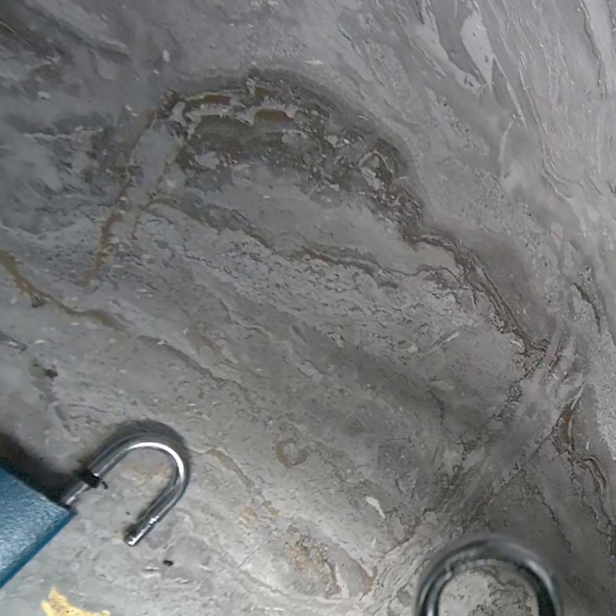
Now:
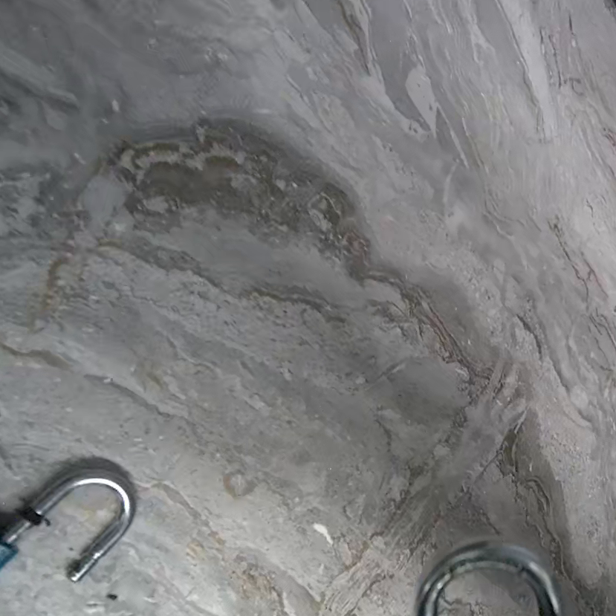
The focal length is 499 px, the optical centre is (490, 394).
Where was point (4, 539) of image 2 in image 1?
[62, 500]
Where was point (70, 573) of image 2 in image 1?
[127, 537]
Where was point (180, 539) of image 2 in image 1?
[234, 507]
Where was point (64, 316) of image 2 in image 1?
[118, 275]
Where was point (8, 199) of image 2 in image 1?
[62, 153]
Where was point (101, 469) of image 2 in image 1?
[156, 433]
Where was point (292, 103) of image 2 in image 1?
[344, 54]
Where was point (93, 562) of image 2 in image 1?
[149, 527]
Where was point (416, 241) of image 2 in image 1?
[471, 203]
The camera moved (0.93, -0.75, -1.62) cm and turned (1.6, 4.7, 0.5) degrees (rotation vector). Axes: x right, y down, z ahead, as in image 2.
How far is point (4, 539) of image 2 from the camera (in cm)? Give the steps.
Same point in image 1: (62, 500)
Lens distortion: small, but non-square pixels can throw off triangulation
Depth ≈ 17.9 cm
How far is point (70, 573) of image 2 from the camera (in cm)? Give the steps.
Same point in image 1: (127, 537)
Lens distortion: small, but non-square pixels can throw off triangulation
Depth ≈ 19.2 cm
